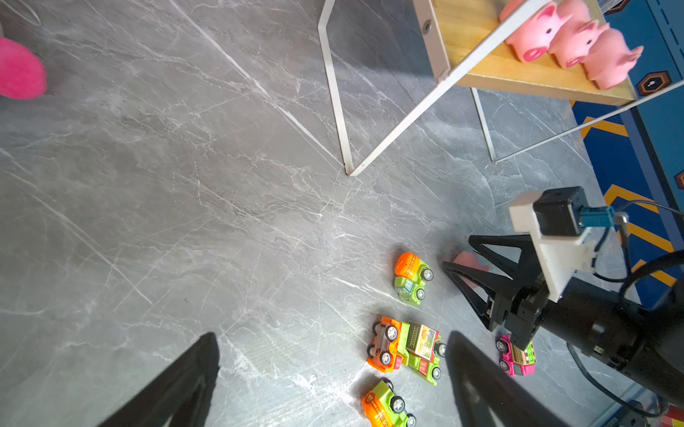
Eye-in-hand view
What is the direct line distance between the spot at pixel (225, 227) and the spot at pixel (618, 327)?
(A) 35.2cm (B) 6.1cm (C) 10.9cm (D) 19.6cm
(A)
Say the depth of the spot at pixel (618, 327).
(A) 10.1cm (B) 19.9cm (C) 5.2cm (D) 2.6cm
(B)
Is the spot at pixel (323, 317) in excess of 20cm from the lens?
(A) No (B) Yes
(B)
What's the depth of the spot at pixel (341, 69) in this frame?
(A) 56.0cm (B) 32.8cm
(B)
